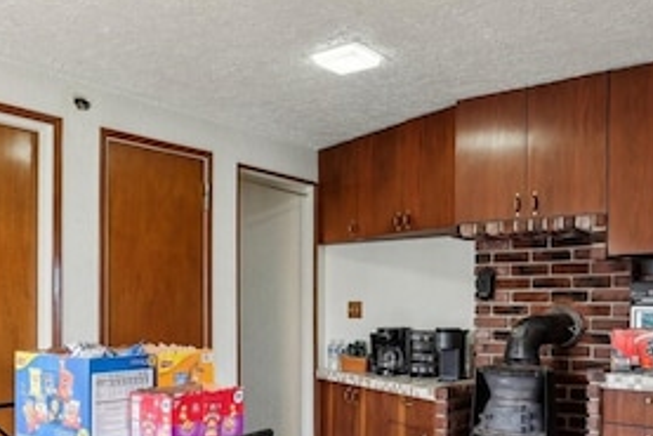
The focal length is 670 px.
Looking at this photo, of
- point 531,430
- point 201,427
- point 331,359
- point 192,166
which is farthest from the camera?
point 331,359

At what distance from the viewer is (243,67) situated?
3298 millimetres

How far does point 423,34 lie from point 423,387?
1.95 m

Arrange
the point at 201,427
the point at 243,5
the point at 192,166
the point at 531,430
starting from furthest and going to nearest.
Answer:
1. the point at 192,166
2. the point at 531,430
3. the point at 243,5
4. the point at 201,427

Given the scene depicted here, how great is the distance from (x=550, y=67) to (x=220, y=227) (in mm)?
2044

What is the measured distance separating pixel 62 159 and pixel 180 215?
0.77 metres

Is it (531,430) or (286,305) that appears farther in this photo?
(286,305)

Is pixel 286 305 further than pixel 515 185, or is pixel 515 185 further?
pixel 286 305

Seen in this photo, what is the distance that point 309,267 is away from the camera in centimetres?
488

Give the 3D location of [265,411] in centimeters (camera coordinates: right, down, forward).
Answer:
(-47, 147, 484)

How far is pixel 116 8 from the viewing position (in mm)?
2666

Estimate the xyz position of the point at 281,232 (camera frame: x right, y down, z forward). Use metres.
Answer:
(-0.35, 0.13, 5.07)

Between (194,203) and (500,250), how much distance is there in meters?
1.85

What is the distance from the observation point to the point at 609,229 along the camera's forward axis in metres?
3.28

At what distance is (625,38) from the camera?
2.99 metres

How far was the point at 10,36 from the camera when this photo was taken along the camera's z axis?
2.91m

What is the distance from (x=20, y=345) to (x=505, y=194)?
2.59 meters

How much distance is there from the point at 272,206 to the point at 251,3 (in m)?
2.60

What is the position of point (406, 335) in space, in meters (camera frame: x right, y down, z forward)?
(0.52, 0.79, 4.32)

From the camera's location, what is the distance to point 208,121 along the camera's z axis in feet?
13.6

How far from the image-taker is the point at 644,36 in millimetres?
2967

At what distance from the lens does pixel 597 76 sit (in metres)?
3.40

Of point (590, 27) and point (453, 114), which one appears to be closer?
point (590, 27)
